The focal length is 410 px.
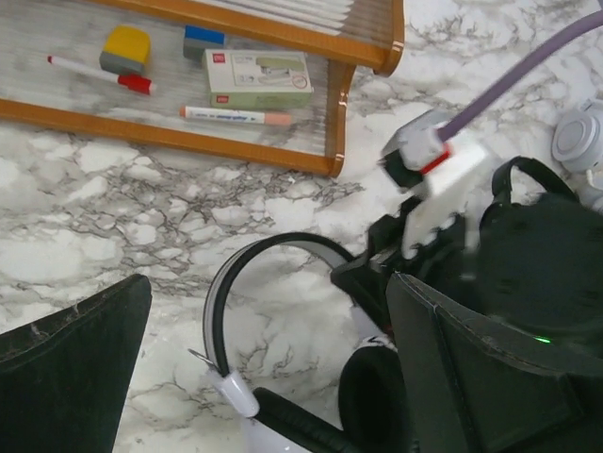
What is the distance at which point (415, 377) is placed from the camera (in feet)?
0.390

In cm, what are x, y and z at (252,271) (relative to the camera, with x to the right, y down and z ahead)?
(-5.3, 4.8, 43.2)

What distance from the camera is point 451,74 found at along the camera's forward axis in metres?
0.592

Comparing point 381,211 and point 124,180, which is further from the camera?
point 381,211

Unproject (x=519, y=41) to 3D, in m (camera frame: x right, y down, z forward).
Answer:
(0.345, -0.292, 0.653)

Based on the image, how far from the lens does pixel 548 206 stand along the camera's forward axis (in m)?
0.185

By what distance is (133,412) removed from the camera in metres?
0.365

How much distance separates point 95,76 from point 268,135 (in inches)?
7.59

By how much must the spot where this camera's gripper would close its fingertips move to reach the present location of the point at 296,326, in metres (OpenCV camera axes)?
(0.005, 0.084, 0.280)

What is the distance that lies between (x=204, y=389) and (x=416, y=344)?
322 millimetres

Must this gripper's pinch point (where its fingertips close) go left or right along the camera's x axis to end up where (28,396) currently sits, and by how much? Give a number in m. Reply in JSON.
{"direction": "left", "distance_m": 0.041}

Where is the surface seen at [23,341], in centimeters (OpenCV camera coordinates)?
(-5.7, 2.3, 8.1)

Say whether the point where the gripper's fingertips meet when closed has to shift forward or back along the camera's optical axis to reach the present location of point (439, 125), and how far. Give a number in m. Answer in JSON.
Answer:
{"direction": "forward", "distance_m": 0.082}

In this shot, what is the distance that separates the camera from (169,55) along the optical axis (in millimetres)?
463

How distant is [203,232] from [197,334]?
0.344 ft

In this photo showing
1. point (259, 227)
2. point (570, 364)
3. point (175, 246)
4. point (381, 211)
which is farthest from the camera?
point (381, 211)

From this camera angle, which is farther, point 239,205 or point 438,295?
point 239,205

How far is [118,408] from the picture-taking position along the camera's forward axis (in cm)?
11.7

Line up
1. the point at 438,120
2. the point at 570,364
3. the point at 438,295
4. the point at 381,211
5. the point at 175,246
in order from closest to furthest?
the point at 570,364 → the point at 438,295 → the point at 438,120 → the point at 175,246 → the point at 381,211

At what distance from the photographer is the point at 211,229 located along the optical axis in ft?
1.420

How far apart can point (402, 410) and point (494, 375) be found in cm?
25.6

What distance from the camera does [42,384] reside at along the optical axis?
7.9cm

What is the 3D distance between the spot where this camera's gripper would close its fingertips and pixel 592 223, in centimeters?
13.6

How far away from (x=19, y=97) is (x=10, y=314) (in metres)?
0.223

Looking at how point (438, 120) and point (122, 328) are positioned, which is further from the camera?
point (438, 120)

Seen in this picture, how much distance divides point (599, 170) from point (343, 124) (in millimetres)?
362

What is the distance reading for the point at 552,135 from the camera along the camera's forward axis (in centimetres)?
61.3
